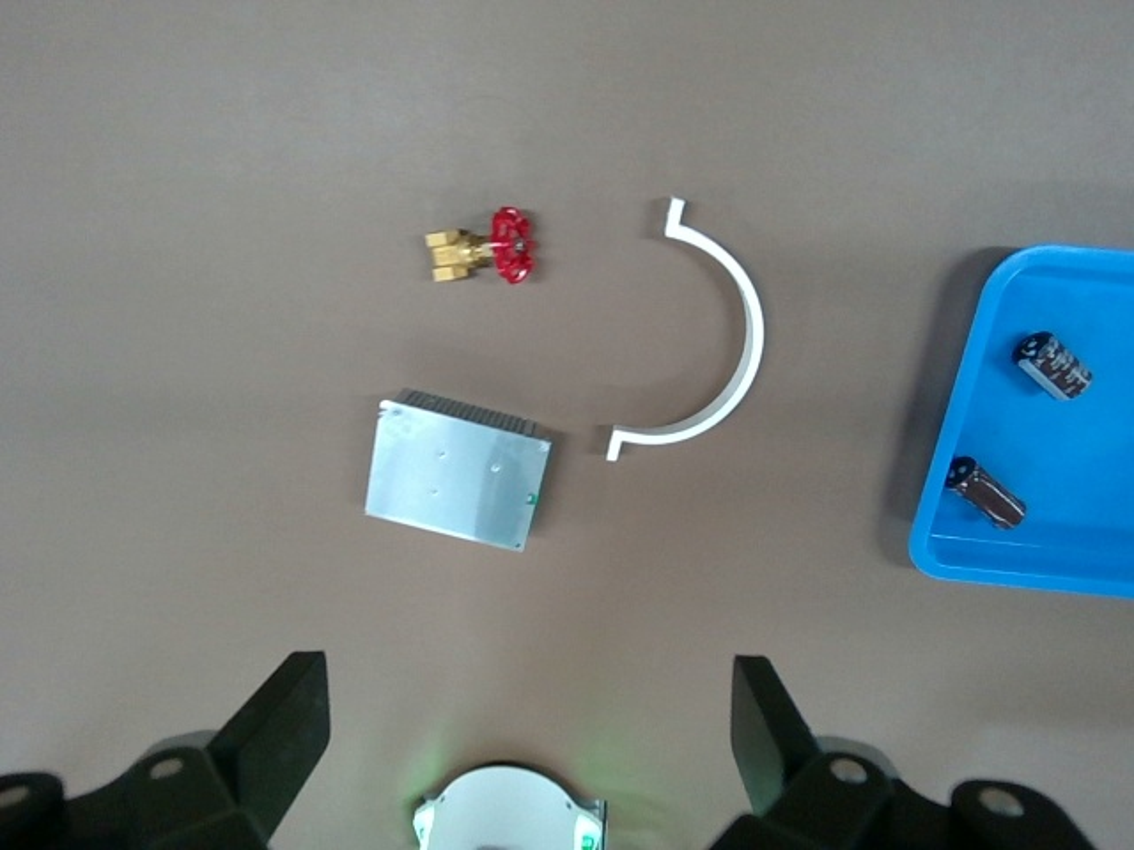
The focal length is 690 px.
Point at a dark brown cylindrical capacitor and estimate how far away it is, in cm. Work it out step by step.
Position in the image: (966, 479)
Endpoints: (951, 465), (1021, 520)
Apparent size = √((1021 - 951)² + (520 - 465)²) = 89 px
Real size ≈ 6.8 cm
Depth = focal length × real size / apparent size = 690 × 6.8 / 89 = 52.7 cm
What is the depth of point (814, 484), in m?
0.559
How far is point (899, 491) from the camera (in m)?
0.558
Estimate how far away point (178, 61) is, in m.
0.469
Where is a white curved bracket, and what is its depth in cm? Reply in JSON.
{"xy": [722, 406], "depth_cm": 51.5}
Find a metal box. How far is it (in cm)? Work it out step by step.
Position in the image: (458, 468)
Endpoints: (374, 448), (539, 489)
Apparent size = √((539 - 374)² + (489 - 448)²) = 170 px
Real size ≈ 13.0 cm
Depth = focal length × real size / apparent size = 690 × 13.0 / 170 = 52.8 cm
